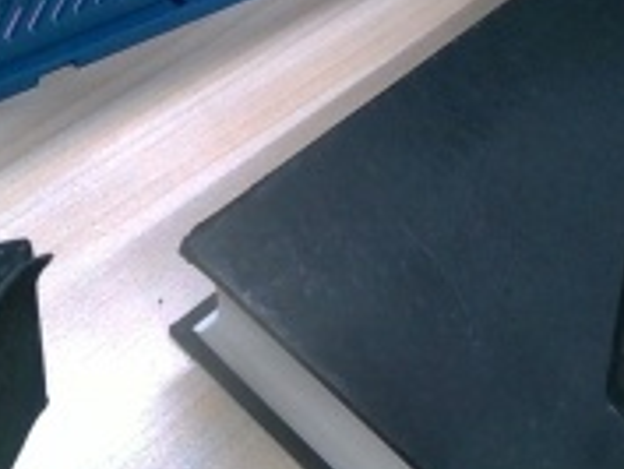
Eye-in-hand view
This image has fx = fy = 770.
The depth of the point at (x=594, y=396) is thirteen centimetres.
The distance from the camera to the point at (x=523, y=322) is fourteen centimetres.
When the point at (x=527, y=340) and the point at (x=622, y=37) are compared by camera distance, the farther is the point at (x=622, y=37).
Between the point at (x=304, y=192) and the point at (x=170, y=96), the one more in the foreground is the point at (x=304, y=192).
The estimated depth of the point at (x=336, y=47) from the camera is twenty-three centimetres.
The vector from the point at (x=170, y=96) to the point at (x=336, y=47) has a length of five centimetres.
